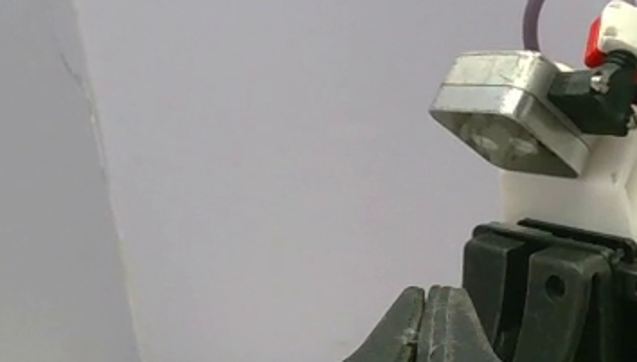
Determine whether the surface at 51,236 is positioned at a distance of less than 180 centimeters from the camera.
yes
How long would a straight line from the surface at 222,265 to the surface at 24,143 be? Give it in centimetres.
24.0 centimeters
Tell me the distance from the viewpoint to the surface at 349,301. Give it in centimetres.
87.4 centimeters
Please report the distance between the lens and the surface at 204,296. Give it in centimetres.
95.1 centimeters
Tell me how far into the scene the surface at 24,143 sits, measured from the camera. Give it in centimetres.
85.2 centimeters
